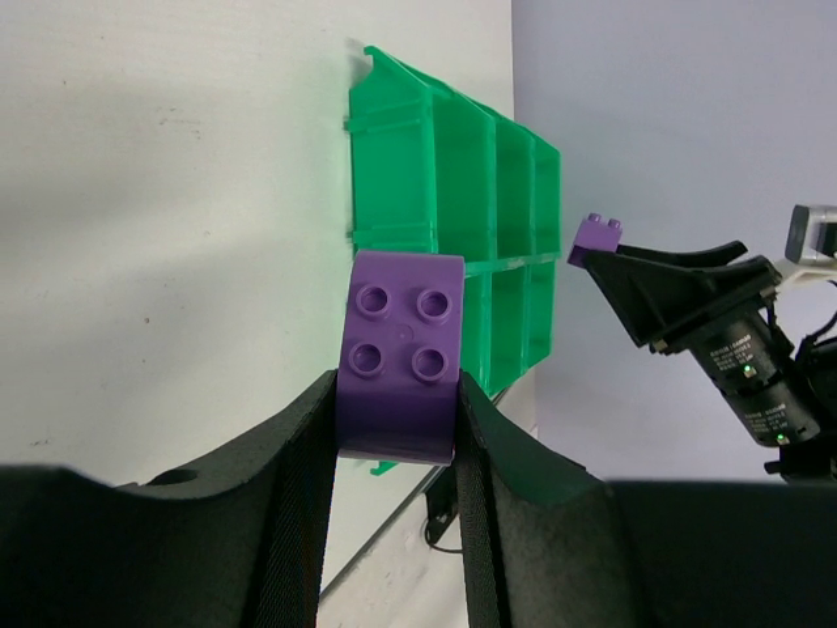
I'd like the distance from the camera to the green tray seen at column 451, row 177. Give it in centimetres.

48.3 centimetres.

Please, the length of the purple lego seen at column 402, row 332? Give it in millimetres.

55 millimetres.

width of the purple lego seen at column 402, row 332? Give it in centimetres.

3.0 centimetres.

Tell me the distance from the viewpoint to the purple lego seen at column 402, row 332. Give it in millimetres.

132 millimetres.

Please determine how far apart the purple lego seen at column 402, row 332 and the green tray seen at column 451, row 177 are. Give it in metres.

0.378 metres.

